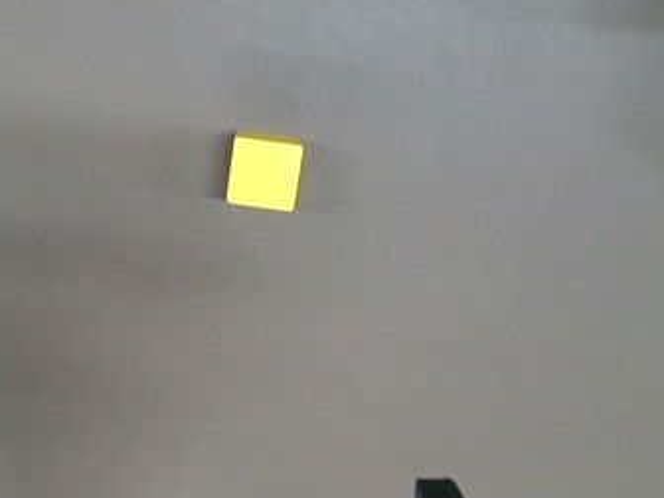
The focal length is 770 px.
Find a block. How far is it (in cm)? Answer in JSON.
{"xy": [263, 170], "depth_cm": 54.9}
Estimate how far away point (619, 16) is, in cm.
56.1
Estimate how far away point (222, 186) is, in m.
0.599
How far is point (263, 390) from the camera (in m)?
0.635
